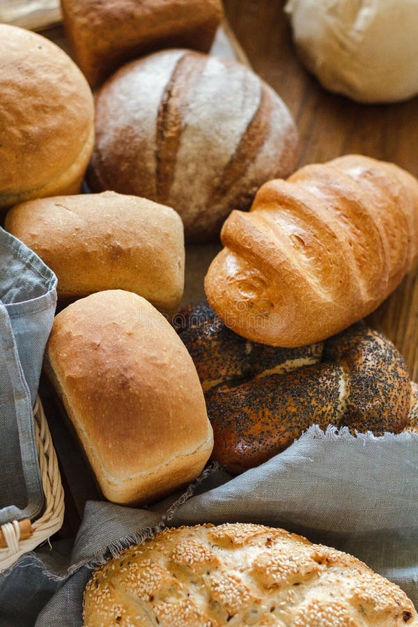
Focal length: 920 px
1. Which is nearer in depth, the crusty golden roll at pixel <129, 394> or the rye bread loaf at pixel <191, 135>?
the crusty golden roll
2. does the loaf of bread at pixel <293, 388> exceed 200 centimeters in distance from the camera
no
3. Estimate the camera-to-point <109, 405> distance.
75.3 centimeters
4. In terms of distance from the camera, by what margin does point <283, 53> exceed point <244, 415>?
28.7 centimeters
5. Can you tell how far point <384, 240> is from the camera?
86.6 centimeters
